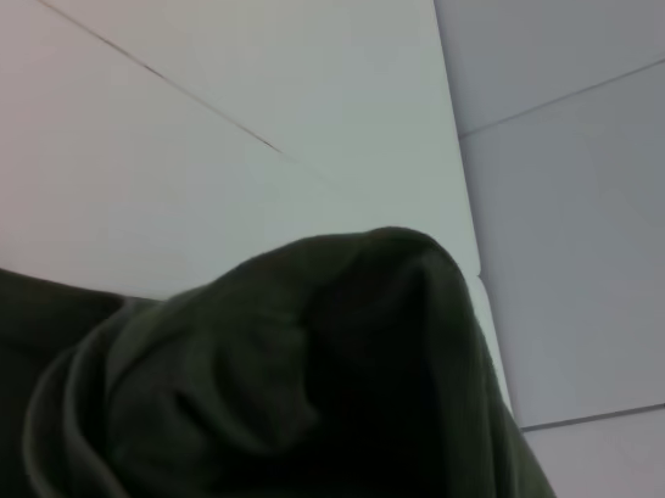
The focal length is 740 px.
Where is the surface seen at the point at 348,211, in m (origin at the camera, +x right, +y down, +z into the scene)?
(0.013, -0.031, 0.599)

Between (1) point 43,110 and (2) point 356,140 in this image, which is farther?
(2) point 356,140

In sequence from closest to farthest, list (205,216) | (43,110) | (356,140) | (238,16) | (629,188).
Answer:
1. (43,110)
2. (205,216)
3. (238,16)
4. (356,140)
5. (629,188)

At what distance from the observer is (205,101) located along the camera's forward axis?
1.503 feet

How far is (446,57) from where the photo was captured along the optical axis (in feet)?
3.23

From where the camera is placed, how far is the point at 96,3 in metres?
0.40

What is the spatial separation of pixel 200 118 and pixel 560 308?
0.53 m

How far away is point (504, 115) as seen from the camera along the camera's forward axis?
0.92 metres

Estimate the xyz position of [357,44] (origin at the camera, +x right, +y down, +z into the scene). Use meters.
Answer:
(0.024, -0.198, 0.725)

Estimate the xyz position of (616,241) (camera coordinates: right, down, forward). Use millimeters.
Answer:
(309, -8, 813)

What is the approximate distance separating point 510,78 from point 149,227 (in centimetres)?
65.8

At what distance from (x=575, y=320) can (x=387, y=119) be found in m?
0.31

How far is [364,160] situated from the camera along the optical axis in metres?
0.66

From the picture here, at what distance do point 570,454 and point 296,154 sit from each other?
1.549 feet

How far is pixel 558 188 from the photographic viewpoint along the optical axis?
0.86m

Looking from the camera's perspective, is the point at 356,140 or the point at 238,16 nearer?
the point at 238,16

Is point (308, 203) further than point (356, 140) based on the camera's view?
No

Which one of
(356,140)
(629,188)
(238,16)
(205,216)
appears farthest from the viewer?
(629,188)

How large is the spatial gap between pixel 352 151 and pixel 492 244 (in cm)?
31.3

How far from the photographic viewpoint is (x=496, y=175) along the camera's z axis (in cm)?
90.6

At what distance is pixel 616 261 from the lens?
0.81 meters

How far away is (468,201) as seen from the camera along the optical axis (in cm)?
91.6

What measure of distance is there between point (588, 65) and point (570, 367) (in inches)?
13.78
